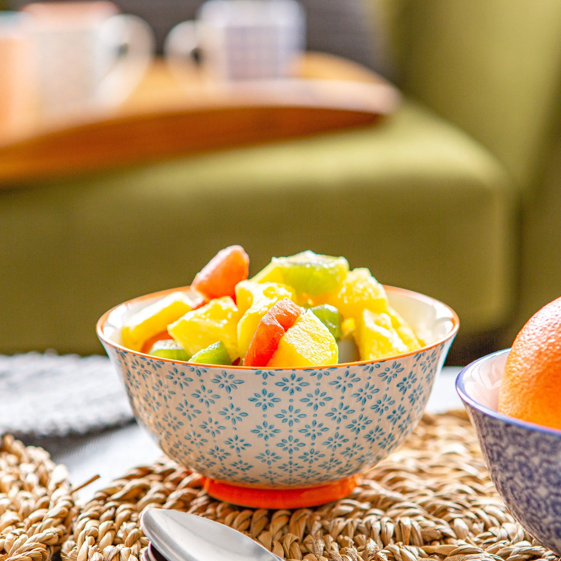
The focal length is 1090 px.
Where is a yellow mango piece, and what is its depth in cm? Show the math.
Location: (208, 327)
Endpoints: (171, 336), (239, 319)
Apparent size = sqrt((239 - 171)^2 + (336 - 319)^2) = 70 px
Actual size: about 2.9 cm
Depth = focal length * actual size / apparent size = 1090 * 2.9 / 70 = 45.2 cm
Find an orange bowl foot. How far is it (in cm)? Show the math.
Location: (280, 494)
Endpoints: (209, 494), (351, 492)
Apparent size = sqrt((351 - 209)^2 + (494 - 492)^2) = 142 px
Actual size: about 6.2 cm
Depth = focal length * actual size / apparent size = 1090 * 6.2 / 142 = 47.6 cm
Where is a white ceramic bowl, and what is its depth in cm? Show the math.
Location: (282, 410)
Endpoints: (139, 421), (425, 401)
Apparent size = sqrt((425 - 139)^2 + (421 - 401)^2) = 287 px
Actual size: about 11.8 cm
Depth = focal length * actual size / apparent size = 1090 * 11.8 / 287 = 44.8 cm
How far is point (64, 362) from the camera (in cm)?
64.9
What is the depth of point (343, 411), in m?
0.44
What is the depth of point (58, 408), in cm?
58.3
